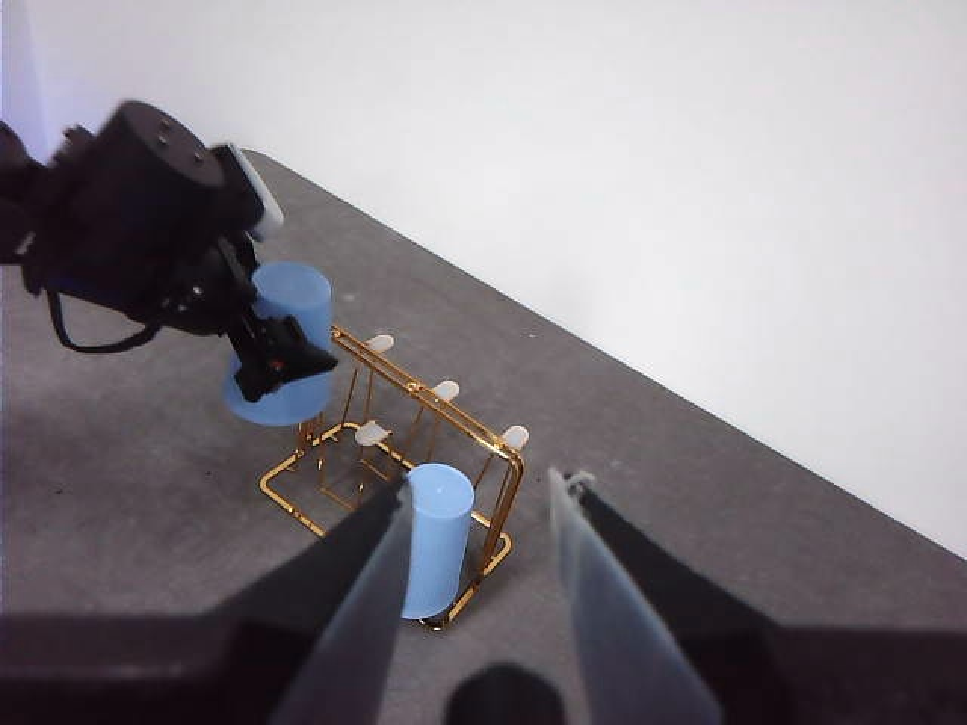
How far must the end effector move forward until its tips are level with the pale blue ribbed cup @ (441, 490)? Roughly is fine. Tell me briefly. Answer: Around 33cm to go.
How far to the left or right of where the gripper is pointing is the pale blue ribbed cup @ (441, 490)? Roughly is fine. Tell me briefly. Answer: 4cm left, more or less.
